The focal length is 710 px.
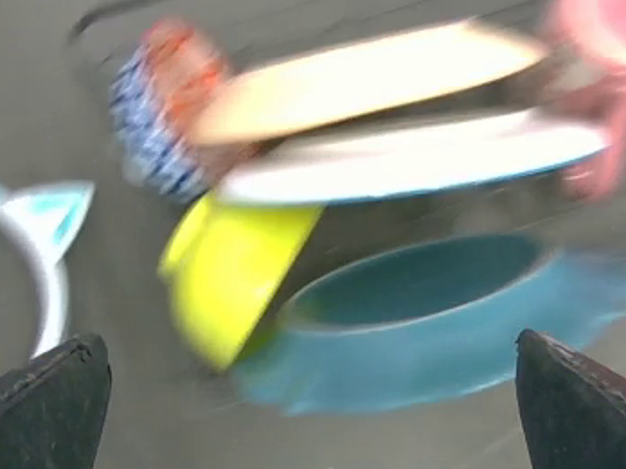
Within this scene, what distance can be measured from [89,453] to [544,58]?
0.369 meters

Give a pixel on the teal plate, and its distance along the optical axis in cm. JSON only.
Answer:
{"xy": [439, 322], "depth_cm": 29.5}

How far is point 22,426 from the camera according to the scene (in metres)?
0.107

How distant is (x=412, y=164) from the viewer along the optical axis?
305mm

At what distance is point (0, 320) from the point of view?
466 millimetres

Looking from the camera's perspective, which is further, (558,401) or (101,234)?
(101,234)

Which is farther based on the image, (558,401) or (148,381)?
(148,381)

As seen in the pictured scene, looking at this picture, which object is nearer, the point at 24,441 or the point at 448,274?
the point at 24,441

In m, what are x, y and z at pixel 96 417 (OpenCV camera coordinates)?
(-0.045, 0.038, 0.143)

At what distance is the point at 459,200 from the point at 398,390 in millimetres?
249

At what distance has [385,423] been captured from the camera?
44.9cm

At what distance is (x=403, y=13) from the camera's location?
1.825 ft

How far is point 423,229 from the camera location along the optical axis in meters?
0.493

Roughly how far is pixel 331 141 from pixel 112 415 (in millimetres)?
239

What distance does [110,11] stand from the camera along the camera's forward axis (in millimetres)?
549

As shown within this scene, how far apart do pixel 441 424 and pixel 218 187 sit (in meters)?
0.216

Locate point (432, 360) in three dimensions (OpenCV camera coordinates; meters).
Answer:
(0.048, 0.051, 0.284)

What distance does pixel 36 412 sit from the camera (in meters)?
0.112
